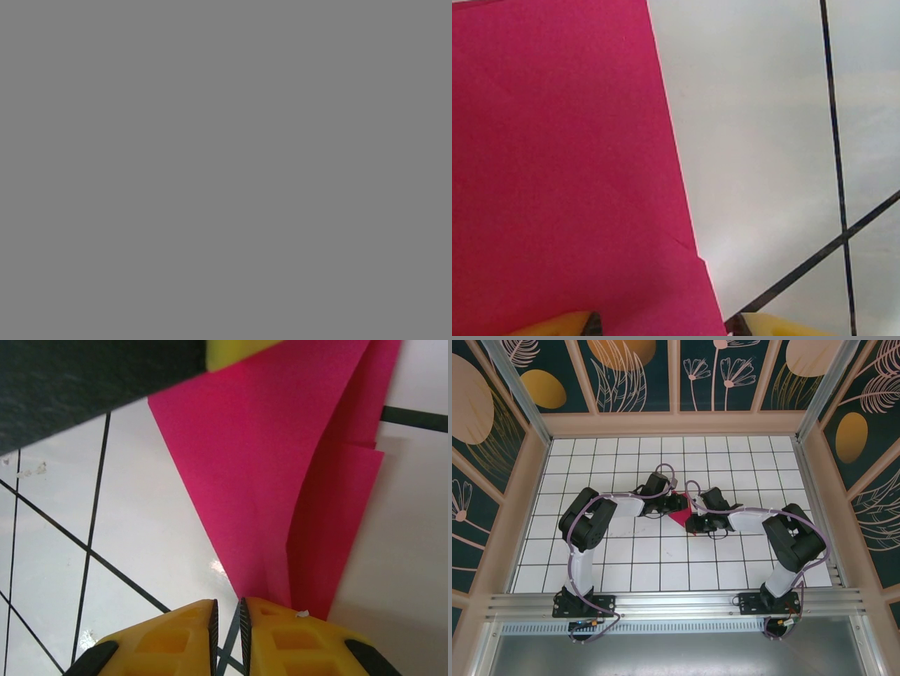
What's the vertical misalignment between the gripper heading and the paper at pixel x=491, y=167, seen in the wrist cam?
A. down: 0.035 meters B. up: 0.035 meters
B
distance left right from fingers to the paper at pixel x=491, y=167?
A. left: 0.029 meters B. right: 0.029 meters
A
